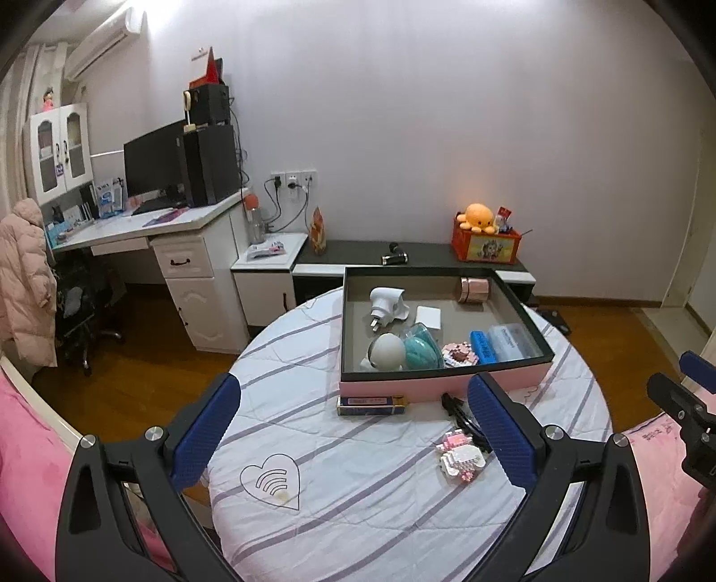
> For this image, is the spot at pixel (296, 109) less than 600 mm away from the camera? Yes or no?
No
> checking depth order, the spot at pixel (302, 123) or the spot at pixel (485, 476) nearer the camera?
spot at pixel (485, 476)
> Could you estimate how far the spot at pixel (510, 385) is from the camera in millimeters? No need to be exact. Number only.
303
